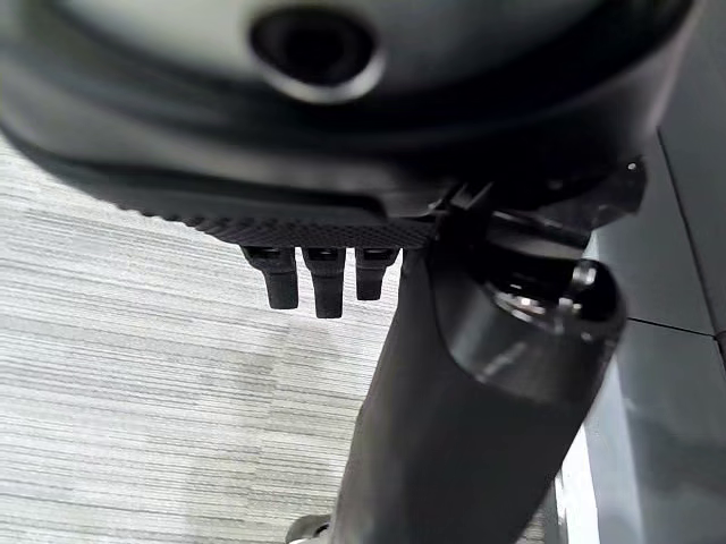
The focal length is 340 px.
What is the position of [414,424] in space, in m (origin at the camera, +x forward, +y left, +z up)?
(0.086, -0.009, -0.034)

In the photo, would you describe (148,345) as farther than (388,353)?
Yes

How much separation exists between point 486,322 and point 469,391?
1.7 centimetres

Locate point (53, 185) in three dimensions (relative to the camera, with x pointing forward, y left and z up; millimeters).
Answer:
(579, 552, 172)

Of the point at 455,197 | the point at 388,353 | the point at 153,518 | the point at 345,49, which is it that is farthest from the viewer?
the point at 153,518

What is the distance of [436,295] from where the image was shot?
0.265ft

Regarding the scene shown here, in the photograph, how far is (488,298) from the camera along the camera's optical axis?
2.79 inches

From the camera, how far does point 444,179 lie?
0.217 feet

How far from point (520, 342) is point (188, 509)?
61.6cm

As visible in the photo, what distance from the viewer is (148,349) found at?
0.548 m

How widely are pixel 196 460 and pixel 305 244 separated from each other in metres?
0.576

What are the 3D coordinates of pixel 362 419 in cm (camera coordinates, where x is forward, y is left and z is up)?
(10.6, 0.5, -4.1)

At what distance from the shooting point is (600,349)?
0.064 m

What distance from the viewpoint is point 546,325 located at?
0.066 m

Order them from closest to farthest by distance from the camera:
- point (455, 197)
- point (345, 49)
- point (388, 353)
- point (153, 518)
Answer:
point (345, 49), point (455, 197), point (388, 353), point (153, 518)

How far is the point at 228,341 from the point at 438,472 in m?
0.560

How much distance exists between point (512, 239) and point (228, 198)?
0.059 metres

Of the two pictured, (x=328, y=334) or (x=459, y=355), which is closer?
(x=459, y=355)

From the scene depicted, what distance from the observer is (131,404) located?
0.525 metres

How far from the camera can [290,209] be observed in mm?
67

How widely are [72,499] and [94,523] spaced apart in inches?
1.87

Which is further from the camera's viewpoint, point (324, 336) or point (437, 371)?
point (324, 336)

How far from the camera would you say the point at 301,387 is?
57.4cm
